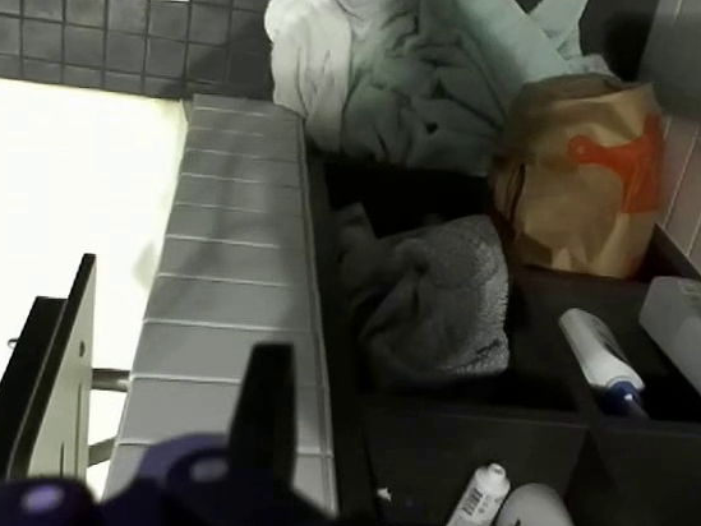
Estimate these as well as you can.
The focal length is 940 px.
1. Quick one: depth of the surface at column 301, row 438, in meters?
0.626 m
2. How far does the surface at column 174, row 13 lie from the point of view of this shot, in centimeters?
123.5 cm
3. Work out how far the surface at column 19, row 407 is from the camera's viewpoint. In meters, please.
0.714 m
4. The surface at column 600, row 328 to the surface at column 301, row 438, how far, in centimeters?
46.6 cm
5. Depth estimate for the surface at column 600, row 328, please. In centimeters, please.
98.1 cm
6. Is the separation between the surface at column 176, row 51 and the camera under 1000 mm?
No
